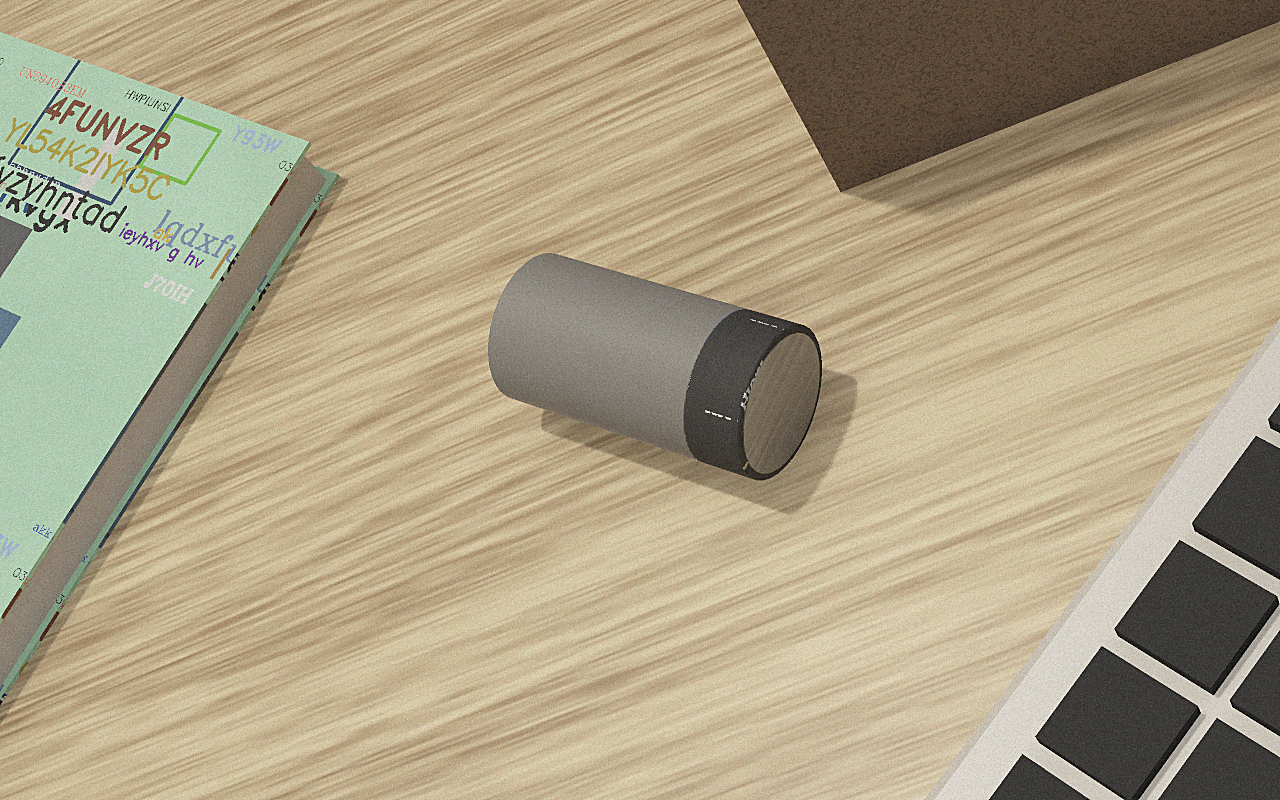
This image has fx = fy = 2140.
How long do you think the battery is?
About 5.5 cm
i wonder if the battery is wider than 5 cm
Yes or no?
No
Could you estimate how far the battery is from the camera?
About 33.9 cm
